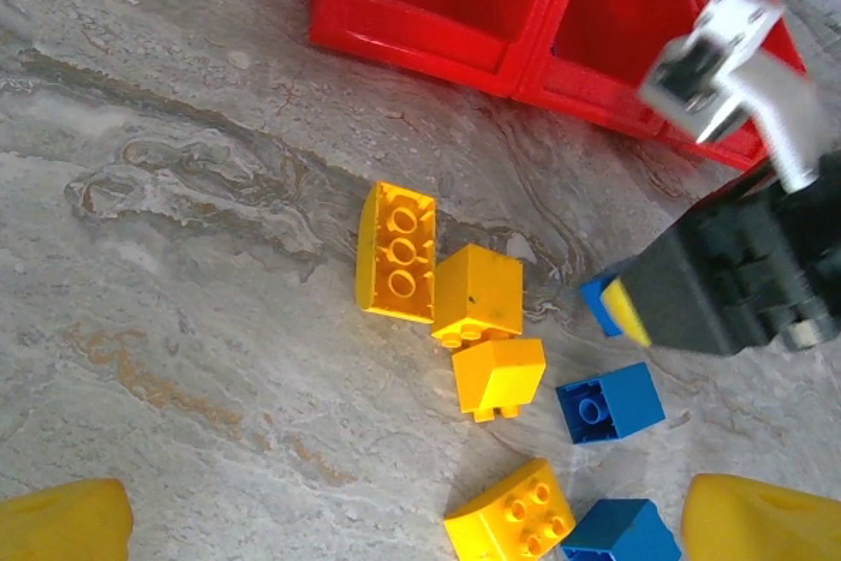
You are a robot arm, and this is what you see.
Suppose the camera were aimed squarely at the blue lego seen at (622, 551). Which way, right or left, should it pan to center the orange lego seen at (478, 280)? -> left
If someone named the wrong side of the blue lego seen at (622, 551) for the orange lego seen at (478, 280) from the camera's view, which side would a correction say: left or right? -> left
